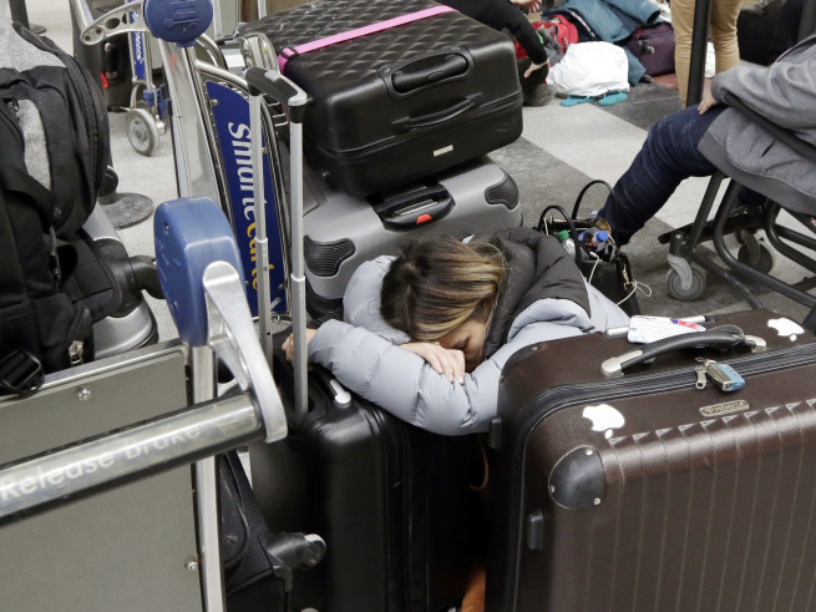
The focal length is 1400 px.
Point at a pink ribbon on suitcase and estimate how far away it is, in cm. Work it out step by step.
Pixel: (358, 34)
Edge pixels: (275, 59), (451, 8)
Span in pixels = sqrt((451 - 275)^2 + (59 - 8)^2) = 183 px
True span: about 33.3 cm
Depth = focal length * true span / span in pixels = 1400 * 33.3 / 183 = 254.8 cm
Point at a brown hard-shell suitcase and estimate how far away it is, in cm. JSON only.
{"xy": [677, 535], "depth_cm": 190.4}
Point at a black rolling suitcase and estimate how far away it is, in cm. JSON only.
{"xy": [365, 487], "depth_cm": 212.3}
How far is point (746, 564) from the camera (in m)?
1.969
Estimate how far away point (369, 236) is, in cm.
255.5
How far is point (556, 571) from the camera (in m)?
1.890
